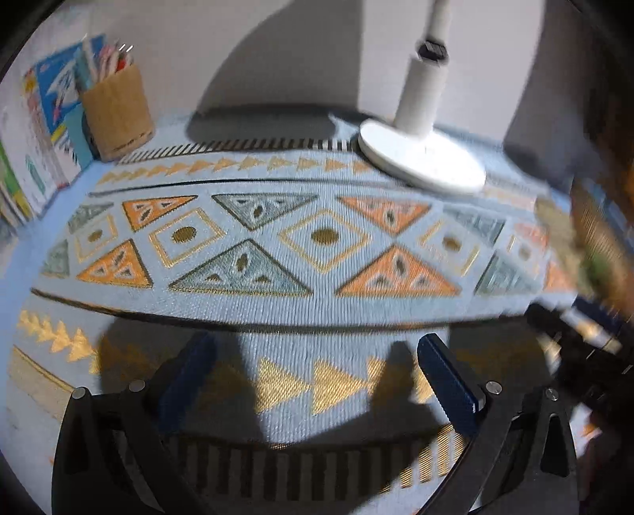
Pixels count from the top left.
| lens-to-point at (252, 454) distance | 0.08 metres. |
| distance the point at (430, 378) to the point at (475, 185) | 0.20 metres. |
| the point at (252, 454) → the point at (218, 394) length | 0.03 metres. |
